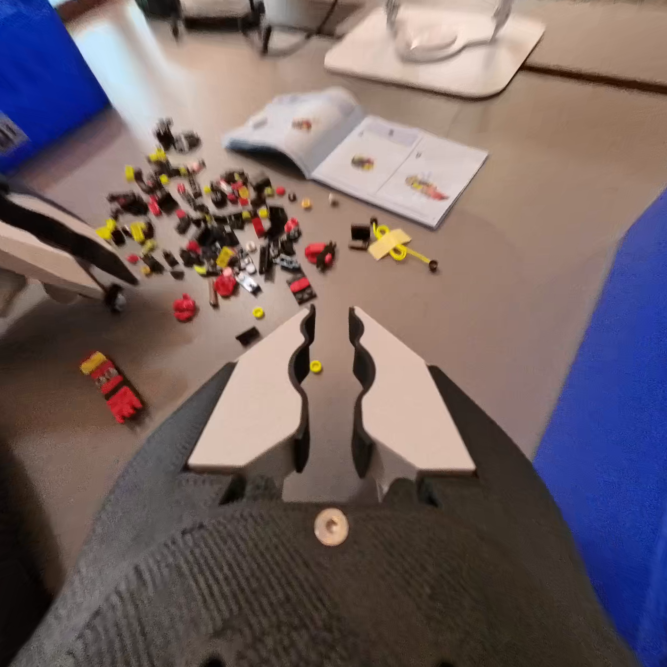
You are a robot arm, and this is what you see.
Tell me which of the spot at pixel (x=330, y=73) and the spot at pixel (x=64, y=428) is more distant from the lens.
Answer: spot at pixel (x=330, y=73)
Looking at this photo, what's the depth of the spot at pixel (x=37, y=406)? Give it in centimeters. Round it.
Answer: 21
Tell me if the build @ (x=108, y=386) is farther away than the open instruction booklet @ (x=379, y=162). True or false?
Answer: false
Is the spot at pixel (x=631, y=44) more than 10cm from where the picture was taken? True or false?
Answer: true
Does the spot at pixel (x=570, y=221) appear deeper in the image than the spot at pixel (x=455, y=439)? True or false?
Answer: true
The spot at pixel (x=513, y=252) — depth? Give it in centimeters. Round it.
Answer: 21
what is distance between the spot at pixel (x=631, y=44) and the build @ (x=108, y=386)
Give it in centimeters. Round it.
Answer: 60
Roughly how far is the spot at pixel (x=37, y=406) from the open instruction booklet @ (x=379, y=162) in the actual scene? Give it in centimeters. Round it.
Answer: 35
